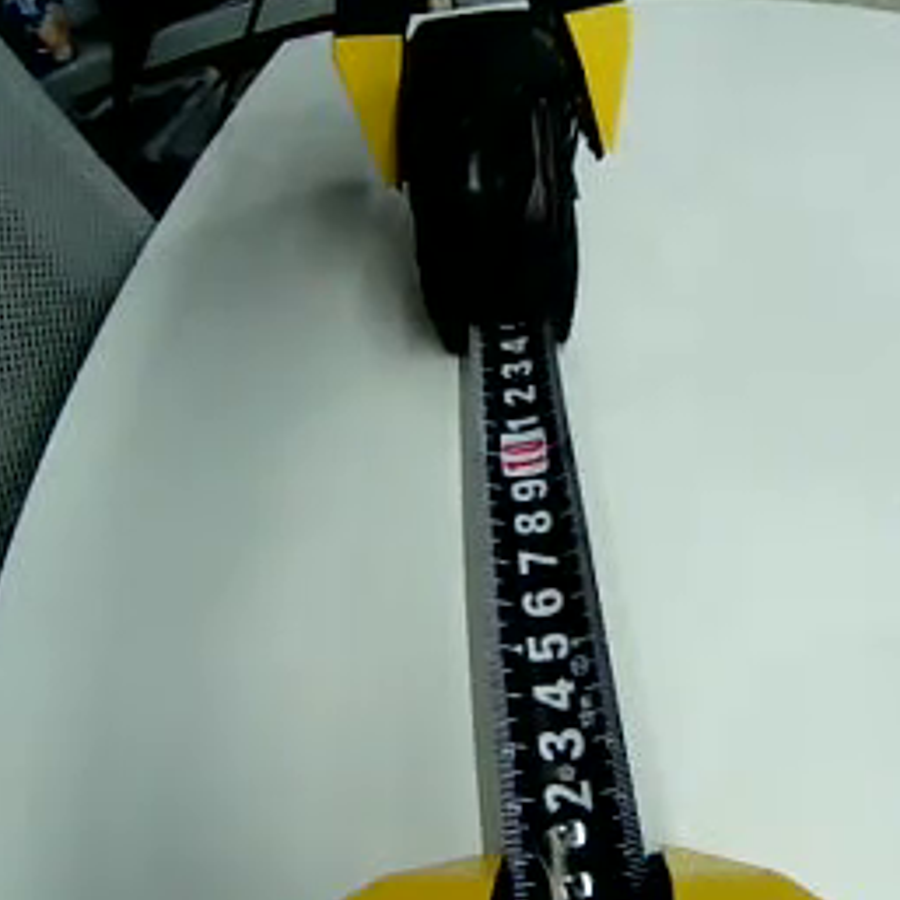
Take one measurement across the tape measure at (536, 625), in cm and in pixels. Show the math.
Actual size ≈ 2.3 cm
Edges: (487, 634), (600, 615)
Size in pixels = √((600 − 487)² + (634 − 615)²) = 115 px
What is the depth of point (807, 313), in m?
0.215
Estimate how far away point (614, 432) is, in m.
0.188
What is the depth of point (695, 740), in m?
0.139
